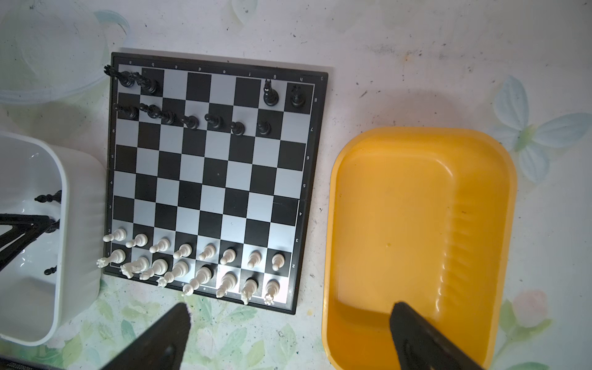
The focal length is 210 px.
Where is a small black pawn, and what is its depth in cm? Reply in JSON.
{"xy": [237, 127], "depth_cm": 24.3}
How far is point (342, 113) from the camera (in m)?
0.259
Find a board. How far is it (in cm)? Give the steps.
Pixel: (200, 187)
Edge pixels: (108, 166), (311, 193)
Size in pixels = √((311 - 108)² + (193 - 166)²) = 205 px
Real size ≈ 27.7 cm
Depth = focal length · real size / size in pixels = 210 · 27.7 / 205 = 28.4 cm
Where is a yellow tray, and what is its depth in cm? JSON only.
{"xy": [422, 198], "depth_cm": 25.2}
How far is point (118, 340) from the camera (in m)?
0.326
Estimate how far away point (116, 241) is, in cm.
29.1
